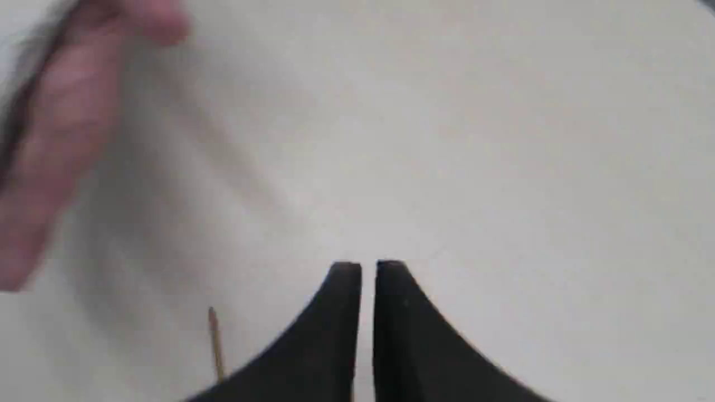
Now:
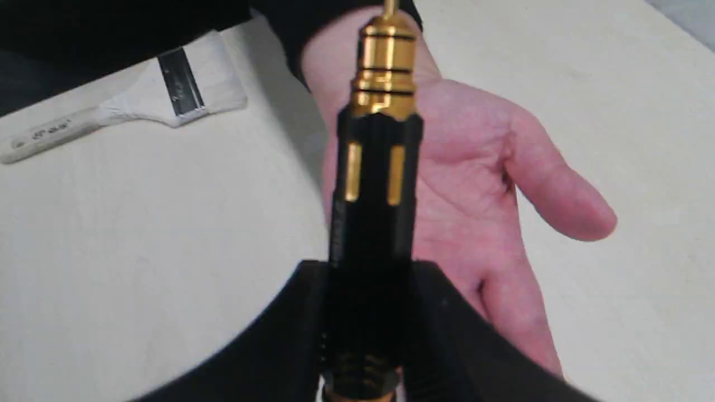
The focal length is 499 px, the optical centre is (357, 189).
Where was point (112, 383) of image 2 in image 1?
out of view
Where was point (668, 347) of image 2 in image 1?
[456, 169]
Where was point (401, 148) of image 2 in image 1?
moved
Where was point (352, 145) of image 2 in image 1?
moved
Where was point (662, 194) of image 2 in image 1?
[440, 21]
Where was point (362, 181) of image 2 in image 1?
moved
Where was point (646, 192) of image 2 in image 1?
[425, 22]
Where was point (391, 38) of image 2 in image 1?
moved
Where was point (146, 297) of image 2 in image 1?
out of view
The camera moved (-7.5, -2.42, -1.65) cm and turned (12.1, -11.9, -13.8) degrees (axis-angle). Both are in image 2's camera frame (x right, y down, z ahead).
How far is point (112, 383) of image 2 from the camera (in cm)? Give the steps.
Same point in image 1: out of view, so can't triangulate
Estimated depth ≈ 34.8 cm
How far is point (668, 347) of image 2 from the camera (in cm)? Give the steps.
Same point in image 1: (456, 169)
Lens distortion: small
Corrected for the turn = (456, 169) rotated by (-12.1, 11.9, 13.8) degrees = (561, 317)
Parallax in x = 561 − 668 = -107 px
Pixels from centre = 561 − 357 = 204 px
Depth = (focal length × move right − pixels from centre × move ahead) ÷ parallax = (499 × (-7.5) − 204 × (-1.65)) ÷ (-107) = (-3742.5 − (-336.6)) ÷ (-107) = -3405.9 ÷ (-107) = 31.8 cm
